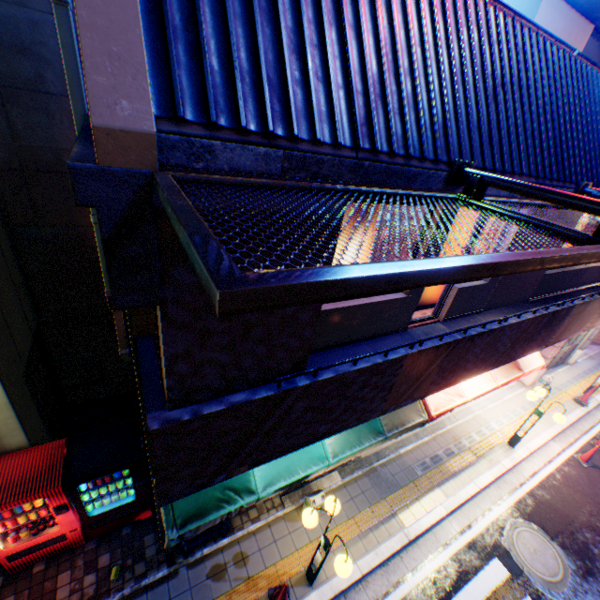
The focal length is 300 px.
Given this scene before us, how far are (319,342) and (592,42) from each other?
925 centimetres

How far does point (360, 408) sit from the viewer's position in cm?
384

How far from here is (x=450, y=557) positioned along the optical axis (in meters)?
6.80

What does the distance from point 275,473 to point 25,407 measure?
4.44 meters

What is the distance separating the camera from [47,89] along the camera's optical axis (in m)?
4.84

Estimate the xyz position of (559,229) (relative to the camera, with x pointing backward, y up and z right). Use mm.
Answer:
(-1993, 470, 1722)

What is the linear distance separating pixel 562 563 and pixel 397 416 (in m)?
5.74

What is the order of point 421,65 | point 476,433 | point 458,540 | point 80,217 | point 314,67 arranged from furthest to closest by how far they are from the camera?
point 476,433
point 458,540
point 80,217
point 421,65
point 314,67

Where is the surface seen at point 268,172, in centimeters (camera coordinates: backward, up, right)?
(-182, 77, -19)

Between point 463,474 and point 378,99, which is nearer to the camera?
point 378,99

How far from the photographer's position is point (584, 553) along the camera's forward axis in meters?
7.34

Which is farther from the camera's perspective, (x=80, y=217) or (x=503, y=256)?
(x=80, y=217)

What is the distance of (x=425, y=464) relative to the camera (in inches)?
332

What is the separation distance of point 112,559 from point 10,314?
4894mm

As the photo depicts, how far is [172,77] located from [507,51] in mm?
3452

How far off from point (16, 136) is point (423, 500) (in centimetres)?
1131

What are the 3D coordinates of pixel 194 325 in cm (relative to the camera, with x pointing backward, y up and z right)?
(-214, -18, -75)

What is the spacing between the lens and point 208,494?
4.38 metres

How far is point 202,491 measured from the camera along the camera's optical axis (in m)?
4.36

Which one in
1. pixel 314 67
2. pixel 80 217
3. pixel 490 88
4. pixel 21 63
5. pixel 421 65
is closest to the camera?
pixel 314 67

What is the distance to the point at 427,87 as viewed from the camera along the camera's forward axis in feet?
7.89

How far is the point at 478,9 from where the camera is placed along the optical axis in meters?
2.80

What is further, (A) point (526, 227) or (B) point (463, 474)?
(B) point (463, 474)
